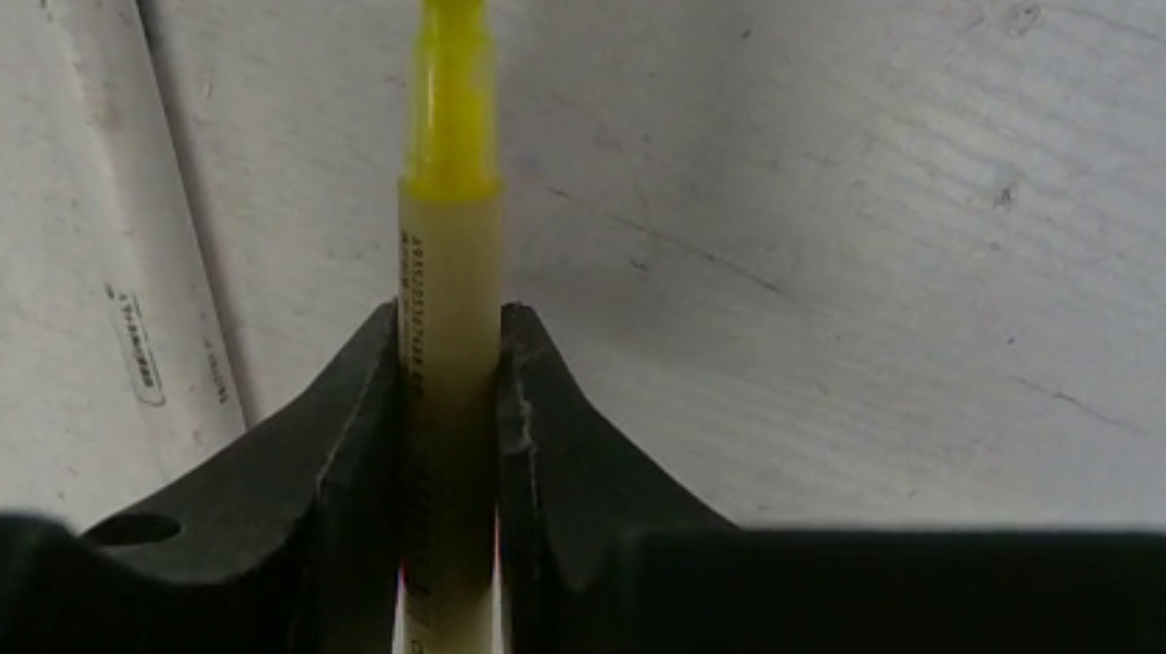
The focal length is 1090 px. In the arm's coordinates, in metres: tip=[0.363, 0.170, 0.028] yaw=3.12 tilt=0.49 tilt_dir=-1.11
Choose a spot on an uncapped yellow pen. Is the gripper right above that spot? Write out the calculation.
Uncapped yellow pen: pixel (452, 154)
Going straight down, the gripper lands at: (480, 285)
Error right in the picture ≈ 0.008 m, after correcting for the viewing angle (in raw pixels, the point is left of the landing spot)
Error up in the picture ≈ 0.038 m
Picture right, in the arm's axes = (cos(yaw), sin(yaw)) = (cos(3.12), sin(3.12)) = (-1.000, 0.022)
Picture up, in the arm's axes = (-sin(yaw), cos(yaw)) = (-0.022, -1.000)
Move = error right × picture right + error up × picture up = 0.008 × (-1.000, 0.022) + 0.038 × (-0.022, -1.000) = (-0.009, -0.038) m
Goal = tip + move = (0.363, 0.170) + (-0.009, -0.038) = (0.354, 0.132) m
Distance to move = √((-0.009)² + (-0.038)²) = 0.039 m
Lined up (within 0.02 m)? 0.039 ≥ 0.02, so no
